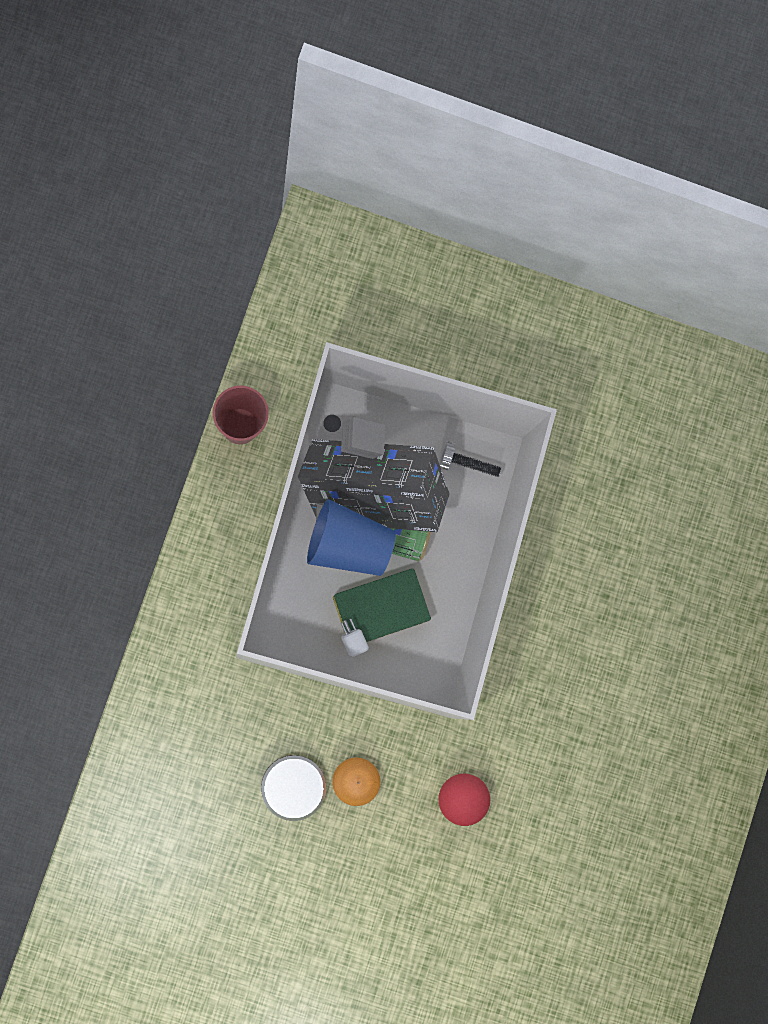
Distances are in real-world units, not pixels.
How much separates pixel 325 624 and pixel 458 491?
10.09 inches

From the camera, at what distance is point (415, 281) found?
242.4 cm

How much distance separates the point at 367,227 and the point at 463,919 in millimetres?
948

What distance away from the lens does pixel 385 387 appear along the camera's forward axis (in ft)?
7.633

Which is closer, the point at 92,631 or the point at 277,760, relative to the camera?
the point at 277,760

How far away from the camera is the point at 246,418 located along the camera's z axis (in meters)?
2.379

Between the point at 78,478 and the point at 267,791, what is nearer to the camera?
the point at 267,791

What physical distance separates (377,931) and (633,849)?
361mm

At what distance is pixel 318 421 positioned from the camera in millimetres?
2389

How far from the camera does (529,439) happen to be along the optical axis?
2.334 metres

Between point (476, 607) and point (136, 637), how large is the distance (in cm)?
45.8

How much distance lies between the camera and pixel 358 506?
2262 millimetres

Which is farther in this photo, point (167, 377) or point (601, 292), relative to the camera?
point (167, 377)

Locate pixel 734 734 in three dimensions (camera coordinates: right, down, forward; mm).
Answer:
(478, 303, 2396)

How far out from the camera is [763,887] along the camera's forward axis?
2.246 m

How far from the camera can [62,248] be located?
3224 mm

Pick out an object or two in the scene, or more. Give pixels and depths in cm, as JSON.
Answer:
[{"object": "coin", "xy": [332, 423], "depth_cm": 238.8}, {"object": "cup", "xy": [349, 541], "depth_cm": 216.8}]

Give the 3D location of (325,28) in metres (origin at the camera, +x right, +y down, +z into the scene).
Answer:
(-0.110, -0.911, 3.312)
